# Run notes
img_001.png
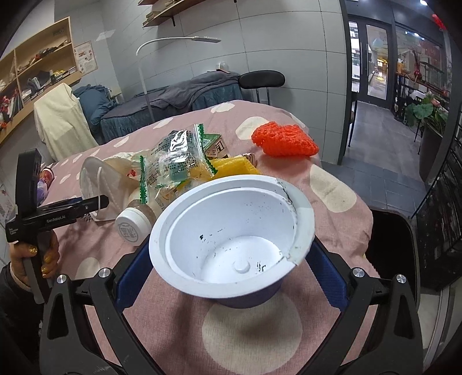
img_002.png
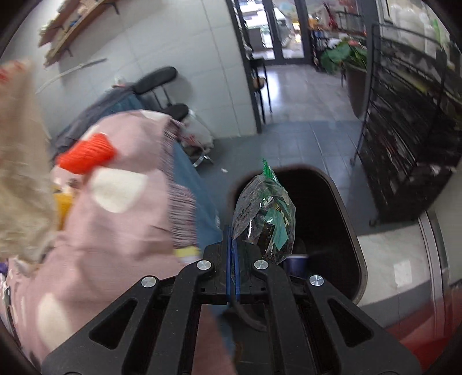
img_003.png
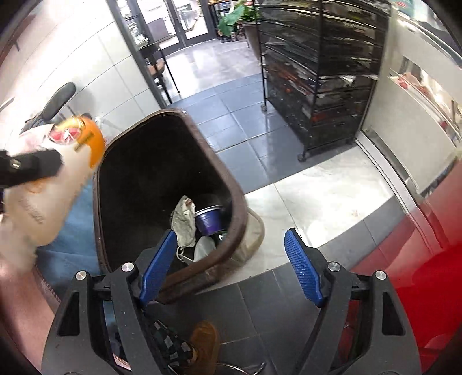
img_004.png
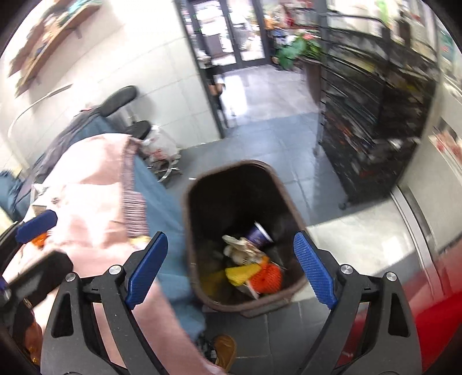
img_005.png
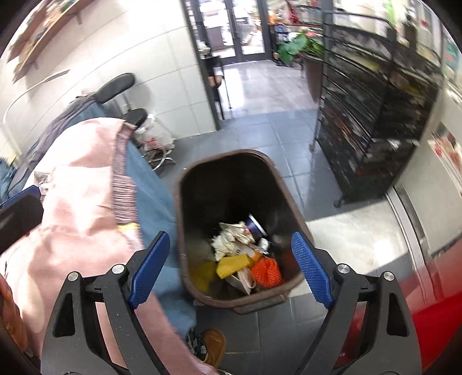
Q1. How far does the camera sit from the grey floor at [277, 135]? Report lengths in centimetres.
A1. 123.7

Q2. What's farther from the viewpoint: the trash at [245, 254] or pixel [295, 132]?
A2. pixel [295, 132]

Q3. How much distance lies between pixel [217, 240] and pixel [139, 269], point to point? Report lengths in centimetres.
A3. 45.6

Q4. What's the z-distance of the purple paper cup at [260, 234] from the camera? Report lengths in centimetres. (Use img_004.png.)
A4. 53.1

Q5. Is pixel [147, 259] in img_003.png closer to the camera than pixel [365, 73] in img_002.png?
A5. Yes

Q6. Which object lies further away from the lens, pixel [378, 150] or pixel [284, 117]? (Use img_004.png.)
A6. pixel [284, 117]

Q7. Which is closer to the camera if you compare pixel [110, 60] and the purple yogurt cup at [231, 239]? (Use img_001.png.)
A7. purple yogurt cup at [231, 239]

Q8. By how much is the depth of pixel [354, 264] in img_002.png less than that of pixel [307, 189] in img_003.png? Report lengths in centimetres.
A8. 52.2

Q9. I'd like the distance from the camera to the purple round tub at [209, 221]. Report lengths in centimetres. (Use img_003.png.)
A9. 43.4

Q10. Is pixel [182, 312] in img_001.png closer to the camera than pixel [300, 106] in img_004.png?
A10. Yes

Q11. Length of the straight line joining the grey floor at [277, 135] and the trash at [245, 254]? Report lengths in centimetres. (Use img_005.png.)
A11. 98.9

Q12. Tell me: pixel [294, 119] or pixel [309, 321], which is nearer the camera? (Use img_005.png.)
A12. pixel [309, 321]

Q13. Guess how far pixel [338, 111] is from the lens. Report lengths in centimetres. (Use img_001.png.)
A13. 99.7

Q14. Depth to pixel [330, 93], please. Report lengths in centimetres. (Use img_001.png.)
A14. 94.8

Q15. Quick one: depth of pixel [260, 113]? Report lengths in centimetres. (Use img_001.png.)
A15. 35.5

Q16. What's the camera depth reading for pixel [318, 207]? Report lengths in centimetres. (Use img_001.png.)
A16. 16.2

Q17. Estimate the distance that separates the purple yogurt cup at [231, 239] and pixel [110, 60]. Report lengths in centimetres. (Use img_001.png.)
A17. 347.3

